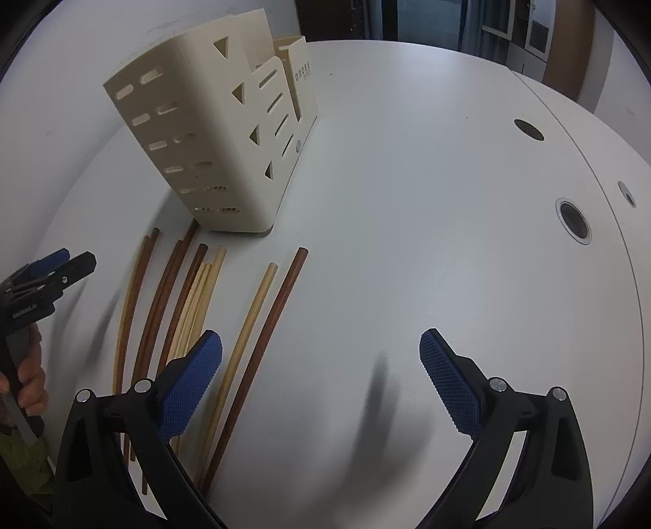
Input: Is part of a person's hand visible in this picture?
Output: Yes, some fingers can be seen at the left edge.
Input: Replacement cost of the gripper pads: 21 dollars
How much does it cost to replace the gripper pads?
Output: Replacing the gripper pads costs 21 dollars.
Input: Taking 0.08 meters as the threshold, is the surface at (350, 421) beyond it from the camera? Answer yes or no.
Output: yes
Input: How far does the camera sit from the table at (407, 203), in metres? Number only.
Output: 0.190
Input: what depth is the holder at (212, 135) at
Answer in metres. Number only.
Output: 0.111
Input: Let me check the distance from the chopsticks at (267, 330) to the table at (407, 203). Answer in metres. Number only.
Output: 0.143
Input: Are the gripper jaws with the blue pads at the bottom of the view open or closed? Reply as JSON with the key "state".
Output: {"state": "open"}
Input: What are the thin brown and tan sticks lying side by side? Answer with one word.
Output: Chopsticks
